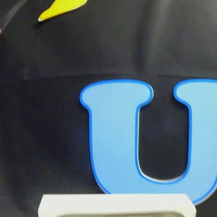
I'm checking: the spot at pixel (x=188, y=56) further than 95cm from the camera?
no
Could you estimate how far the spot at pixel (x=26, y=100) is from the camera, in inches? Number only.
20.9
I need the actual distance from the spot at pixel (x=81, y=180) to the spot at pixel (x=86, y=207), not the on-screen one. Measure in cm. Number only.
23.3
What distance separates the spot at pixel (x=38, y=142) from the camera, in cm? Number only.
50.4
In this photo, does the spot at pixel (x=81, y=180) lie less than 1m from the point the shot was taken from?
yes
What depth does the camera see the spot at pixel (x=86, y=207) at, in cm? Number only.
22.3
